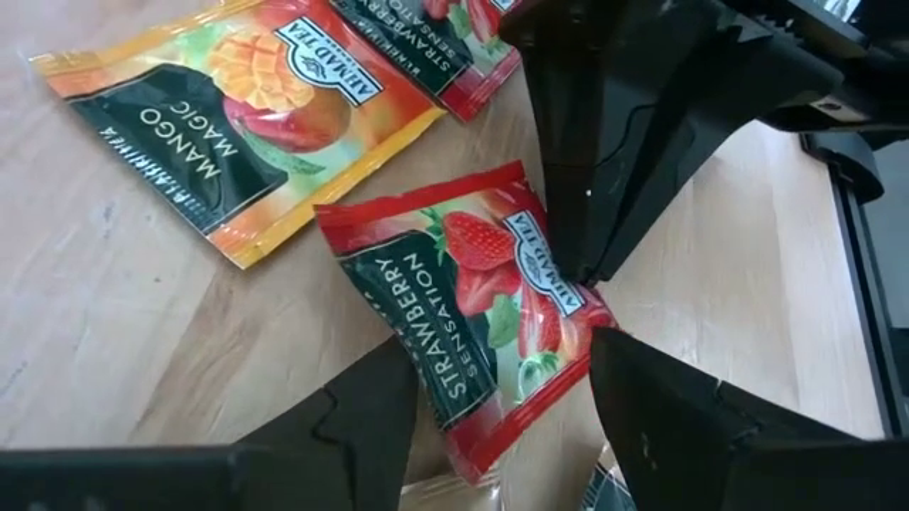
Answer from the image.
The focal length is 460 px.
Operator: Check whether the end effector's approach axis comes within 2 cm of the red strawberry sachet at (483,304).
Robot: yes
